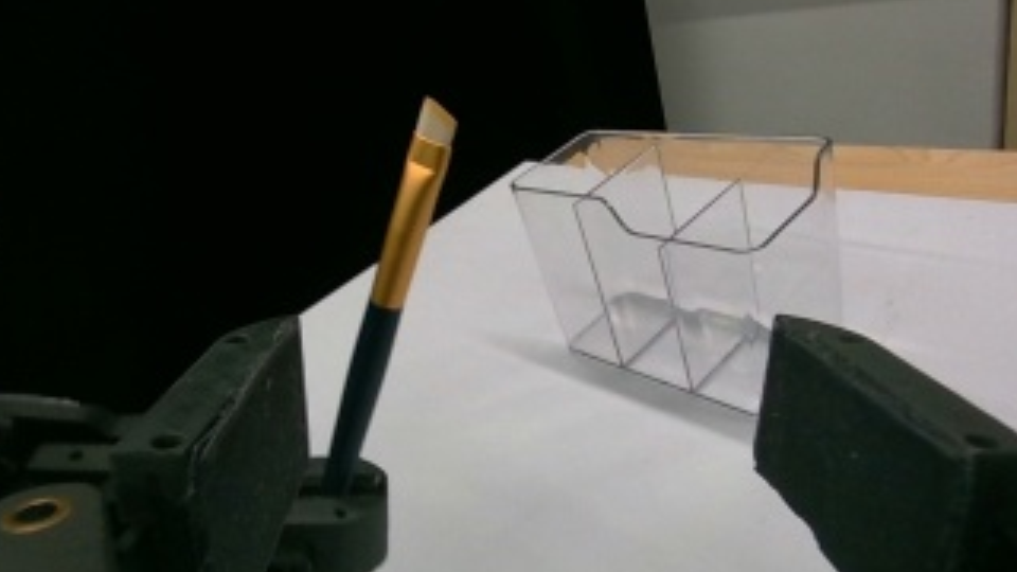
front-most of the brush, the organizer	the brush
width of the organizer	13.2 centimeters
